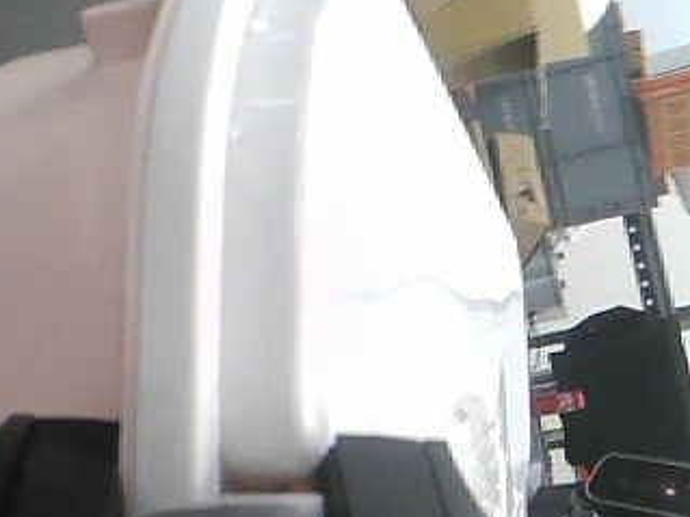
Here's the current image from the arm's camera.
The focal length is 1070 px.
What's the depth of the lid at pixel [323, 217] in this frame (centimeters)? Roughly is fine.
The lid at pixel [323, 217] sits about 13cm away.
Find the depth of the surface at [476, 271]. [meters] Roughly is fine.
I'd say 0.25m.
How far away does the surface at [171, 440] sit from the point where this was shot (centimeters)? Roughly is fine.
Around 10cm.
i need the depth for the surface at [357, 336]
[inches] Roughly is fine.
About 6in.
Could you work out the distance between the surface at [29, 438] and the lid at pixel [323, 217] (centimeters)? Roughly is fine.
It comes to 5cm.
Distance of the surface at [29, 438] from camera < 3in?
no
